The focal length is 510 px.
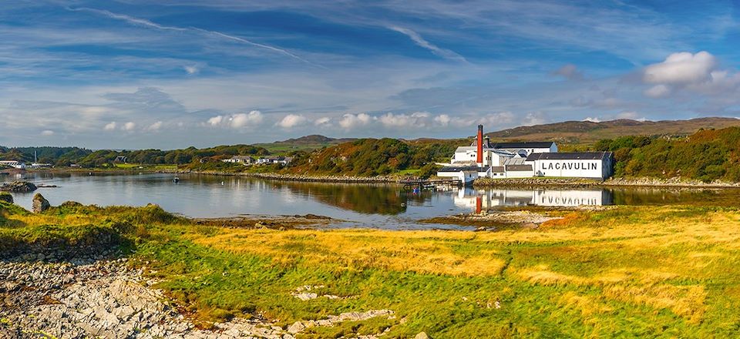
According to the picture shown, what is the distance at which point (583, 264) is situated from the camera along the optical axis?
23984 mm

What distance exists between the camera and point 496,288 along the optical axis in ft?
66.7

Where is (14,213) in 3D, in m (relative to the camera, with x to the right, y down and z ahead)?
(-28.77, 3.58, 41.44)

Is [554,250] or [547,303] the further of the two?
[554,250]

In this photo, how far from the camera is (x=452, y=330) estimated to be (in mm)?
15875

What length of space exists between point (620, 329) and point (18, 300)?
2170 cm

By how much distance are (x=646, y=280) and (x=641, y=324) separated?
516cm

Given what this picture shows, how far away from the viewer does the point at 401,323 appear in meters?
16.9

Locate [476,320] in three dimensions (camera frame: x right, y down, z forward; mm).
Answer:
(3448, 4867, 16547)

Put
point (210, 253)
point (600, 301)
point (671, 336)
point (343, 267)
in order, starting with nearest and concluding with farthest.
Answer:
point (671, 336)
point (600, 301)
point (343, 267)
point (210, 253)

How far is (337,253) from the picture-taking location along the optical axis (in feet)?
93.0

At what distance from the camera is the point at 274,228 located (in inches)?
2116

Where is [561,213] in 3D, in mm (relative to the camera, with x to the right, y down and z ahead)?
(23635, 5374, 63219)

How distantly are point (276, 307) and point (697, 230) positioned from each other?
27961mm

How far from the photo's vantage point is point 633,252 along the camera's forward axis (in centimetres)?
2600

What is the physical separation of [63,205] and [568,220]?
48.8 meters

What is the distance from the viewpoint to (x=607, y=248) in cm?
2778

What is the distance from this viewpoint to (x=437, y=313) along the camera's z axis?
17188 millimetres

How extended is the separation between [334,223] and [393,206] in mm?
19458

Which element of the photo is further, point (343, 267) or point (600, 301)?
point (343, 267)

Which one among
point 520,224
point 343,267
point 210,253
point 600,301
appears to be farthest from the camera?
point 520,224

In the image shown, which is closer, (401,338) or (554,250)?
(401,338)

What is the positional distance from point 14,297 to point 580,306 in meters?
21.5
